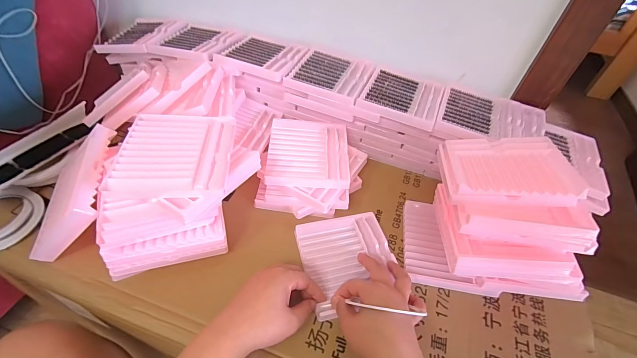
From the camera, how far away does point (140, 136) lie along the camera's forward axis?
0.417 meters

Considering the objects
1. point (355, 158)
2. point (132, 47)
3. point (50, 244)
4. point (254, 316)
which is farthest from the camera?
point (132, 47)

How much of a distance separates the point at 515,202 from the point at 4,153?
692 mm

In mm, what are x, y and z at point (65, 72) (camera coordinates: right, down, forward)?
(-597, -251, 749)

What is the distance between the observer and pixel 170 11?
78.7 cm

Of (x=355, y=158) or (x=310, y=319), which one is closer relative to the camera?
(x=310, y=319)

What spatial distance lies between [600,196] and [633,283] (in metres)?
0.954

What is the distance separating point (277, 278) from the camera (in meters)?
0.367

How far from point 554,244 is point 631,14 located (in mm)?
2291

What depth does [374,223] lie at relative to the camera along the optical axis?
50.4cm

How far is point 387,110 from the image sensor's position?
1.722 feet

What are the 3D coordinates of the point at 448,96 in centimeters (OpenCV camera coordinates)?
(23.3, -14.8, 57.0)

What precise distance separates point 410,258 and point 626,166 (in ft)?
5.795

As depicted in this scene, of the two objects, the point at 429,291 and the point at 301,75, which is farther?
the point at 301,75

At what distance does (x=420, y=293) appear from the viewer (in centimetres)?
44.2

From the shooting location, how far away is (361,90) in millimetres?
554

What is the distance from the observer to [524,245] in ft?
1.233

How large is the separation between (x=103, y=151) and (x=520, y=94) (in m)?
0.685

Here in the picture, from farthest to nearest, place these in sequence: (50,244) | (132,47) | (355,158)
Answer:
1. (132,47)
2. (355,158)
3. (50,244)

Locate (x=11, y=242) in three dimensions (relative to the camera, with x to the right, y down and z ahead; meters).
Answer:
(-0.410, 0.085, 0.424)

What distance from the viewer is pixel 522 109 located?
568mm

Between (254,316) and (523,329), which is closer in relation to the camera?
(254,316)

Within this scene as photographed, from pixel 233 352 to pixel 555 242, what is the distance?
373 millimetres
